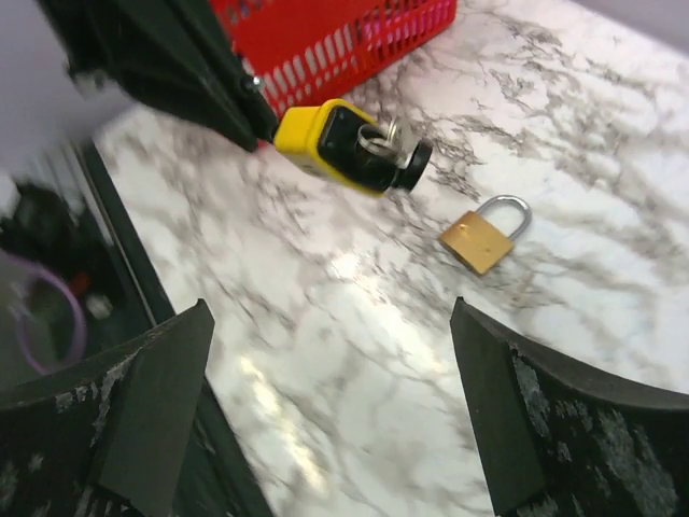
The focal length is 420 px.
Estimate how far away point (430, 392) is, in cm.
42.0
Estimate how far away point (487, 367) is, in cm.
11.4
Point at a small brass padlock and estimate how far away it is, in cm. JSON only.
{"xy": [472, 237], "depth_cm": 46.4}
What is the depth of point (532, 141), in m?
0.521
